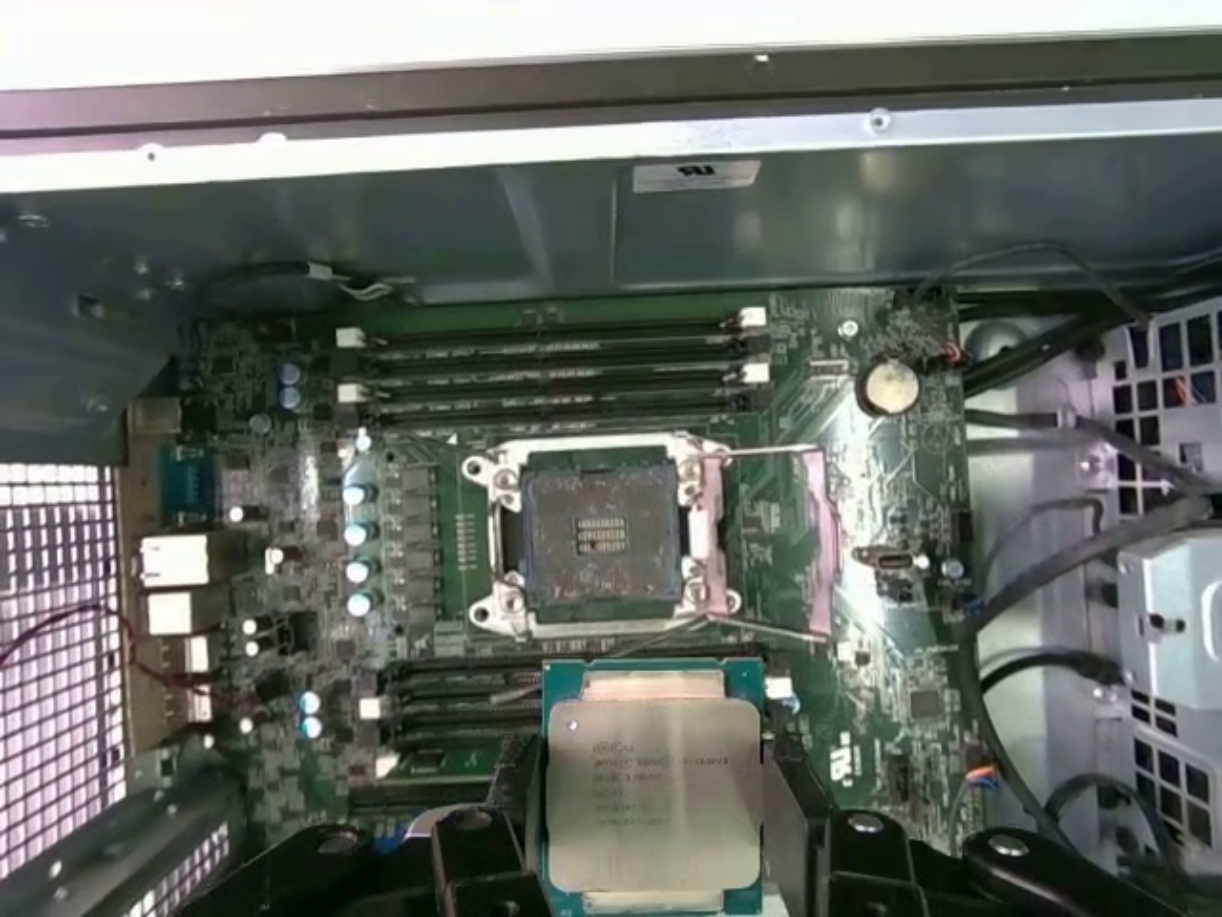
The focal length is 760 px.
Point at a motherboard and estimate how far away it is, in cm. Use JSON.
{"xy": [472, 495], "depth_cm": 29.0}
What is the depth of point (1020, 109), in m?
0.14
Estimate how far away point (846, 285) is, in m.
0.29
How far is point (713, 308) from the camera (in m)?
0.29
